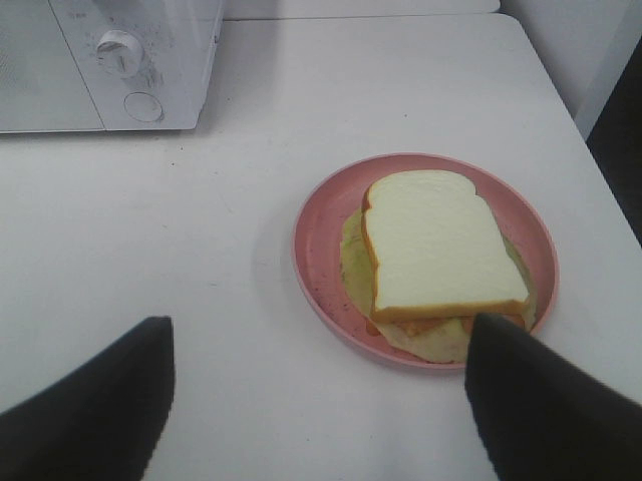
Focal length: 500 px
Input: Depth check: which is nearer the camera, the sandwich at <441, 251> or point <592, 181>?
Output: the sandwich at <441, 251>
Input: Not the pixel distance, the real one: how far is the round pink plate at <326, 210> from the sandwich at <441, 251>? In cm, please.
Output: approximately 11.9 cm
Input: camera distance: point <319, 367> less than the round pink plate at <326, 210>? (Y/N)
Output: Y
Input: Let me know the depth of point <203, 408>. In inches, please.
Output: approximately 13.9 in
